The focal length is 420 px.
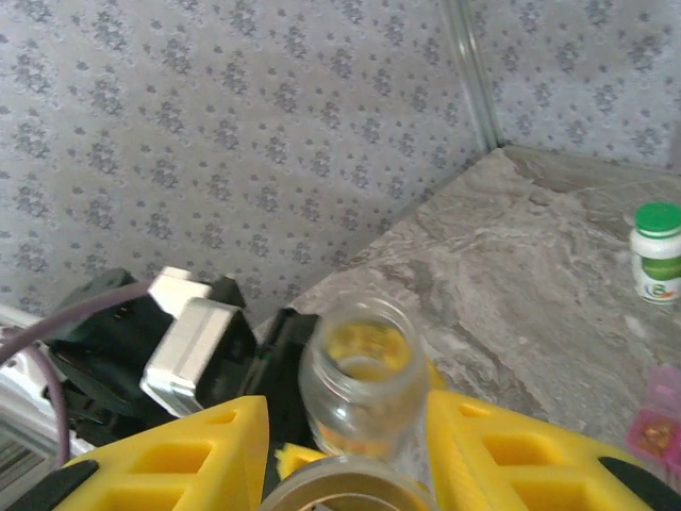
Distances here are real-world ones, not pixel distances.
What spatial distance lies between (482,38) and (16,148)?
77.7cm

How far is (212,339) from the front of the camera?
0.165 m

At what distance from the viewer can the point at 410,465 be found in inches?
17.12

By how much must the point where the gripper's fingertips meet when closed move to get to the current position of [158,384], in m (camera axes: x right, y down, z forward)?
(-0.072, 0.014, 0.066)

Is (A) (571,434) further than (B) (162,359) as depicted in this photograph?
No

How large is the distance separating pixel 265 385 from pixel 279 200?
569 mm

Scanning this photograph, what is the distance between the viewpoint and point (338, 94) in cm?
72.7

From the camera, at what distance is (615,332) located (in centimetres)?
44.6

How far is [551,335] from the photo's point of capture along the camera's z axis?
1.562 feet

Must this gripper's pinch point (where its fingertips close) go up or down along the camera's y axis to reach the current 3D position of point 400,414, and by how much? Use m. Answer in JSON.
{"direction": "down", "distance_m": 0.020}

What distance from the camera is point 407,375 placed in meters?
0.135

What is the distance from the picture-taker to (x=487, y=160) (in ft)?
2.714

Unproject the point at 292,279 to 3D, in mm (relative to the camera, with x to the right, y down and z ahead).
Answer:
(-98, 46, 820)

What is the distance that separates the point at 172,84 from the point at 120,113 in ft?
0.282

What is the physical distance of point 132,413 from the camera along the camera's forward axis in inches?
9.94

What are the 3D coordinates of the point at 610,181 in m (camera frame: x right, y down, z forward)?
(0.408, -0.113, 0.626)

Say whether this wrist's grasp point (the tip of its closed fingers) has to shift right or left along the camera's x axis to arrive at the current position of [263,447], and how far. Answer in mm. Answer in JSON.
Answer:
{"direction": "left", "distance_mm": 18}

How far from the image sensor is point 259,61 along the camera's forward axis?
0.653 meters

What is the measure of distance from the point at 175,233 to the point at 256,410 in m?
0.668

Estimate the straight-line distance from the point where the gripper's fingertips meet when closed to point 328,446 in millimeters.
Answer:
95

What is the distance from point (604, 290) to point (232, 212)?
1.857 feet

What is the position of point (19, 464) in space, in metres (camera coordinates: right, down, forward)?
(-0.570, 0.369, 0.729)

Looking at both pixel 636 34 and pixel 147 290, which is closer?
pixel 147 290

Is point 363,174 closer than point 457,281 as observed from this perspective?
No

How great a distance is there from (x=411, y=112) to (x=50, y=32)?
1.895ft

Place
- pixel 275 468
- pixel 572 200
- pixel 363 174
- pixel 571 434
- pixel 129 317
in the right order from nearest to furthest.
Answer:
pixel 571 434, pixel 275 468, pixel 129 317, pixel 572 200, pixel 363 174

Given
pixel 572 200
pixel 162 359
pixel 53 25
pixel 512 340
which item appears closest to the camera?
pixel 162 359
